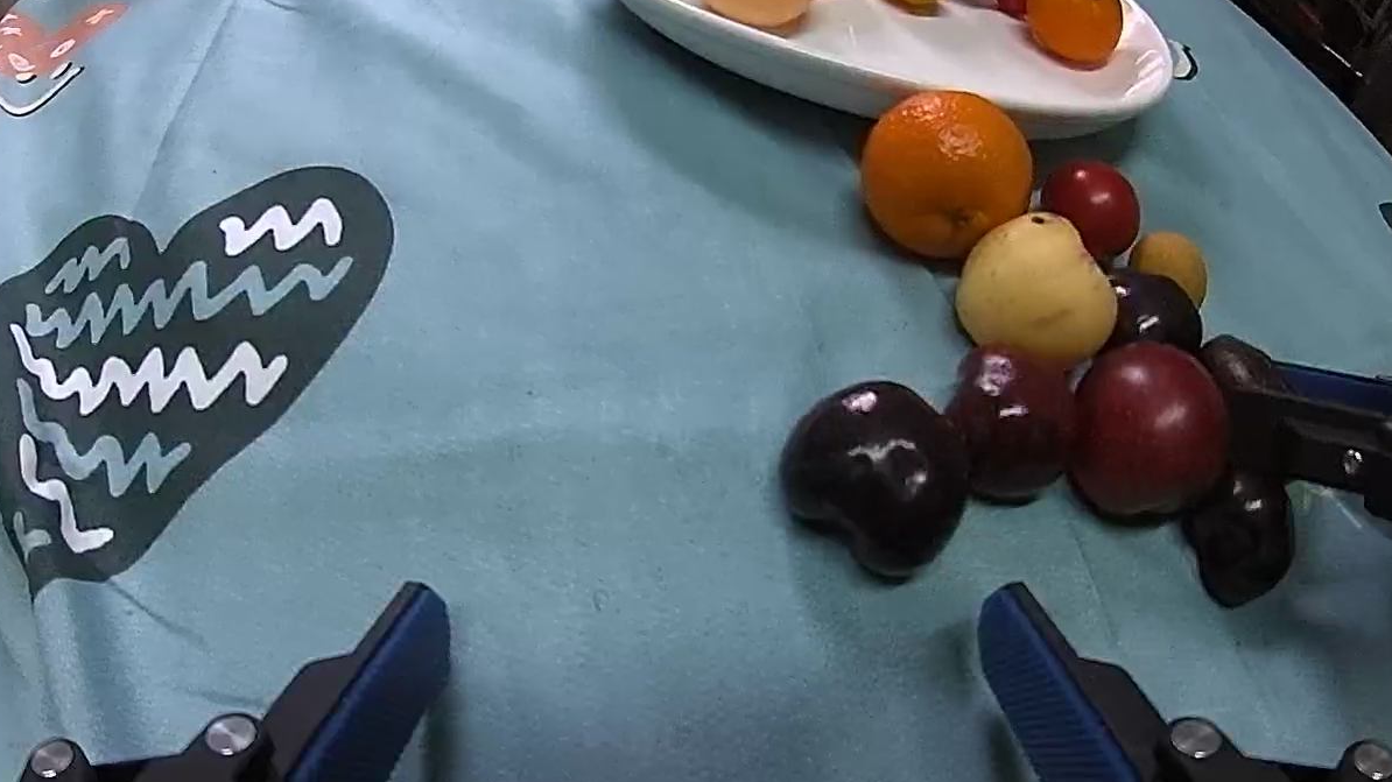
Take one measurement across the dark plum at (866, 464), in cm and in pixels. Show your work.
Physical size ≈ 3.5 cm
Opposite edges: (800, 418), (956, 527)
Apparent size = √((956 − 800)² + (527 − 418)²) = 190 px
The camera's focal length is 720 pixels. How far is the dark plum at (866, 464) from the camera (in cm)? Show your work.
Distance from the camera = focal length × physical size ÷ apparent size = 720 × 3.5 ÷ 190 = 13.3 cm
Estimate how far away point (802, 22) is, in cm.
24.7
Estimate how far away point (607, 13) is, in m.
0.25
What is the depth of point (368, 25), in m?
0.24
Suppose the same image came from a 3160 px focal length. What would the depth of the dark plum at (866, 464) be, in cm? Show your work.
Distance from the camera = focal length × physical size ÷ apparent size = 3160 × 3.5 ÷ 190 = 58.2 cm
